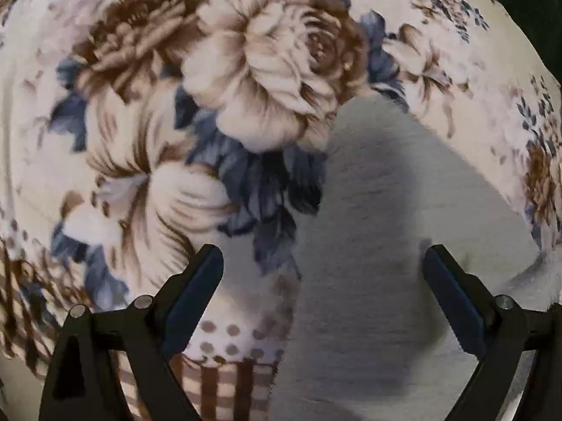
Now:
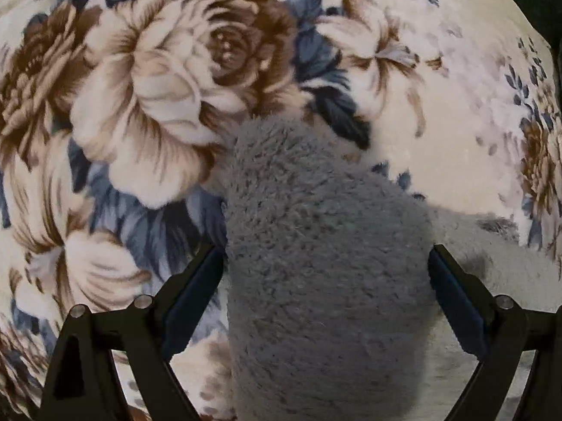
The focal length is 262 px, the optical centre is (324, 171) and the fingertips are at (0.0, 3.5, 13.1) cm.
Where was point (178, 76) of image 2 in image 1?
[284, 60]
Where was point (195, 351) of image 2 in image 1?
[261, 283]
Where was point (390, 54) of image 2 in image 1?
[432, 74]
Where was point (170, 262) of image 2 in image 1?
[260, 199]
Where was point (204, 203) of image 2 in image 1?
[296, 156]
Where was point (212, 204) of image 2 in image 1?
[302, 158]
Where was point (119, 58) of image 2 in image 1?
[231, 34]
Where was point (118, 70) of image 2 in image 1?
[231, 43]
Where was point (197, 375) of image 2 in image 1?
[257, 309]
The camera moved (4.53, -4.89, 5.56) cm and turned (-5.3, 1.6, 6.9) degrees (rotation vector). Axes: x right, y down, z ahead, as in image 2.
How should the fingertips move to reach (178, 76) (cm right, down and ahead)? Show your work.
Same point in image 1: (284, 60)
Lens distortion: too large to triangulate
Estimated depth: about 15.2 cm
Right of the camera: about -10.0 cm
Down from the camera: about -6.6 cm
From the fingertips = (right, down, depth) - fingertips = (-10.0, -6.6, 15.2) - (0.0, 3.5, 13.1) = (-10.0, -10.1, 2.1) cm
Between the fingers? no
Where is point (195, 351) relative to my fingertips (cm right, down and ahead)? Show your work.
Same point in image 1: (261, 283)
Lens distortion: too large to triangulate
Estimated depth: about 12.7 cm
Right of the camera: about -8.5 cm
Down from the camera: about 11.9 cm
From the fingertips = (right, down, depth) - fingertips = (-8.5, 11.9, 12.7) - (0.0, 3.5, 13.1) = (-8.5, 8.4, -0.4) cm
Between the fingers? no
